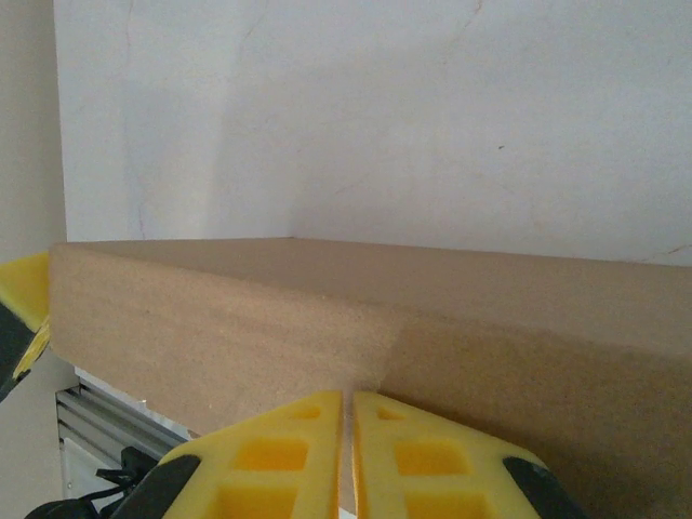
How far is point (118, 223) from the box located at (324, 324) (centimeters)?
about 45.3 cm
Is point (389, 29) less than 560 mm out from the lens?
yes
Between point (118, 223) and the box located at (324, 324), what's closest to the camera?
the box located at (324, 324)
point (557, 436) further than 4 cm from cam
yes
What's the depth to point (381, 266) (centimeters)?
about 16.3 cm
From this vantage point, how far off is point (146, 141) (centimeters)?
about 43.0 cm
